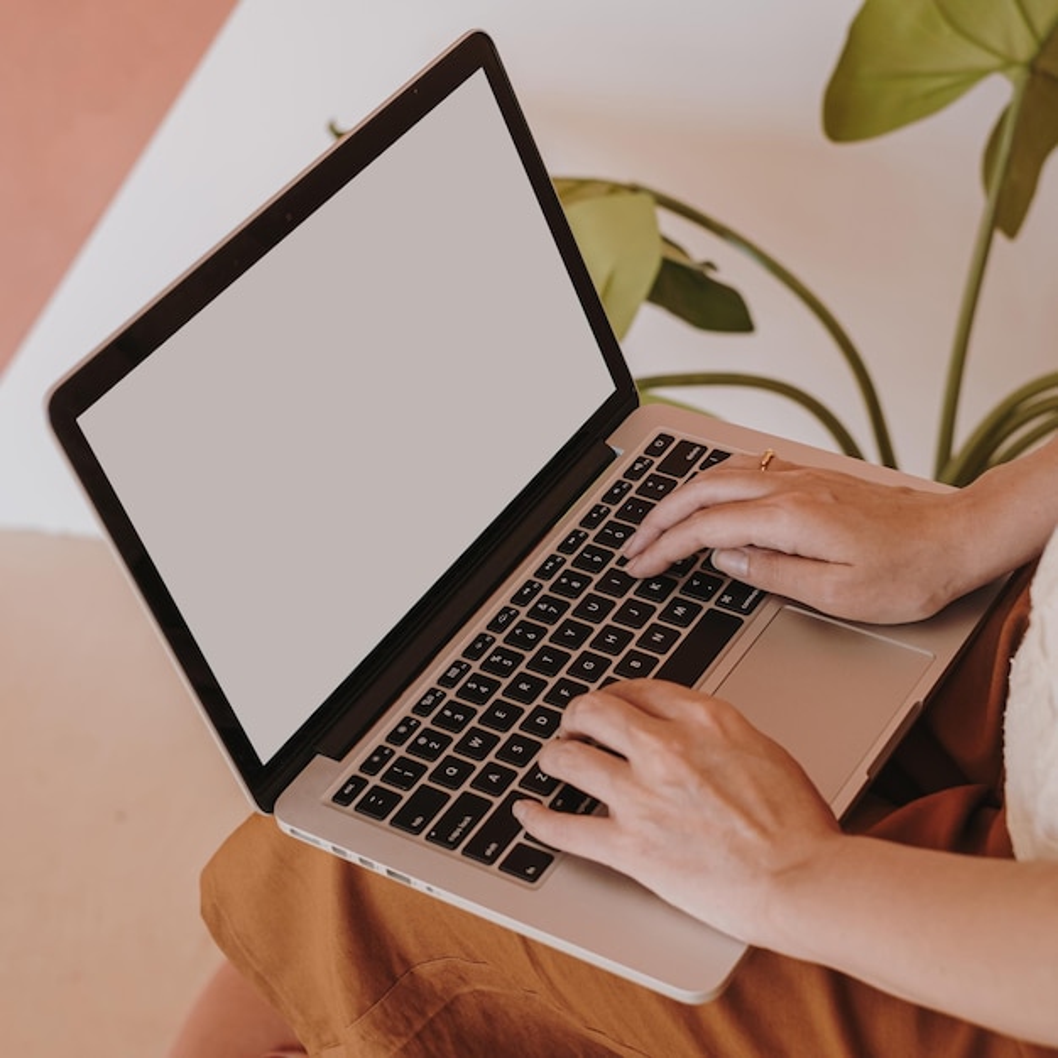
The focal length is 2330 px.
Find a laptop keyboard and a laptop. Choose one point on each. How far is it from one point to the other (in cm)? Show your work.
Laptop keyboard: pixel (545, 673), depth ~ 107.1 cm
Laptop: pixel (448, 526), depth ~ 111.5 cm
Offset in the image plane ~ 8.2 cm
Depth offset = 111.5 - 107.1 = 4.4 cm
Total distance = sqrt(offset in the image plane**2 + depth offset**2) = sqrt(8.2**2 + 4.4**2) = 9.3 cm
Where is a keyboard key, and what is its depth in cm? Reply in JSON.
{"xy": [700, 648], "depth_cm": 108.2}
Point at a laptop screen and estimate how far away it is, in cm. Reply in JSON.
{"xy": [352, 411], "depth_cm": 106.8}
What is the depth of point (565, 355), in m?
1.178
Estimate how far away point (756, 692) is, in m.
1.062
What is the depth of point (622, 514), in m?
1.156
